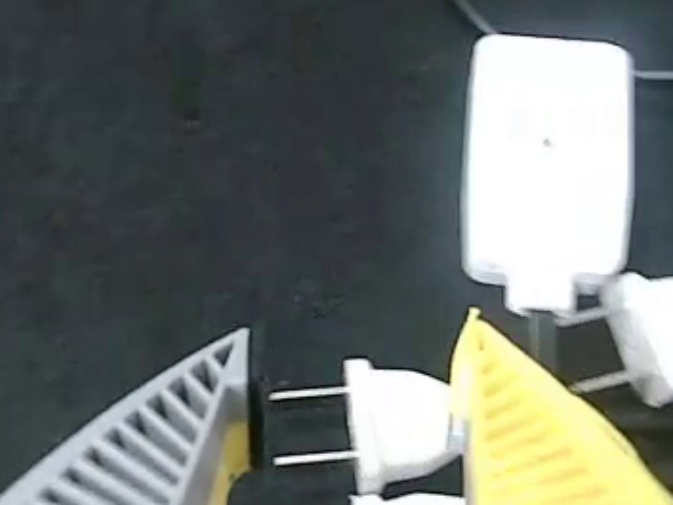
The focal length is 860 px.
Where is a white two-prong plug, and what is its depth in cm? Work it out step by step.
Position in the image: (401, 424)
Opposite edges: (364, 360), (368, 492)
Size in pixels = √((368 - 364)² + (492 - 360)²) = 132 px
Physical size ≈ 2.3 cm
Depth = focal length · physical size / size in pixels = 860 · 2.3 / 132 = 15.0 cm
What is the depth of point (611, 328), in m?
0.170
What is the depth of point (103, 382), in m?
0.173
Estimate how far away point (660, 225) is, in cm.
17.9
